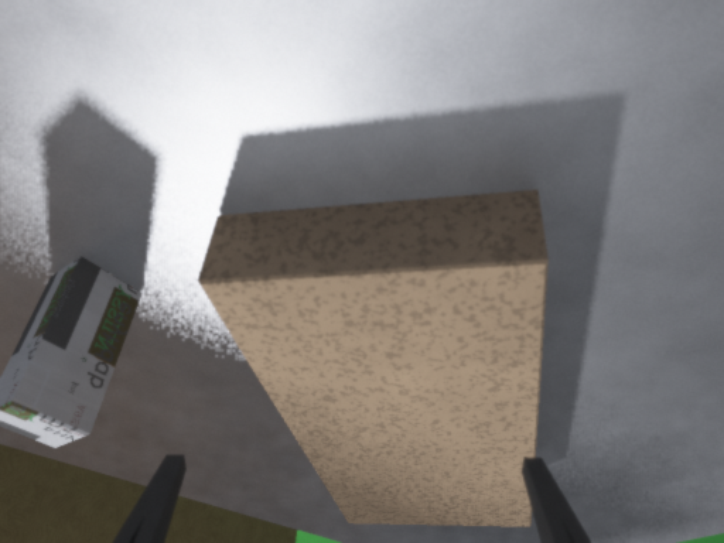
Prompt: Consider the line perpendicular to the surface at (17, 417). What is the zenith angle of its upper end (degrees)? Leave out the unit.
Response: 0

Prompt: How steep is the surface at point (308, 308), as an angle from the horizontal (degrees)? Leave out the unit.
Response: 0

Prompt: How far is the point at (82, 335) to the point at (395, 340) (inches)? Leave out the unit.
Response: 3.9

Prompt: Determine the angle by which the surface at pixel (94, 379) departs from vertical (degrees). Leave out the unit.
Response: 0

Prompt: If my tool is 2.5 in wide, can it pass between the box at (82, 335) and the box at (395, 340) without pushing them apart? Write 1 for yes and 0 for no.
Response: 0

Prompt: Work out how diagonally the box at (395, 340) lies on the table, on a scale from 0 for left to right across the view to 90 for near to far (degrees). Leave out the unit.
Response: 79

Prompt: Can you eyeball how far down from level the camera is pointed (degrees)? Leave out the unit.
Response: 39

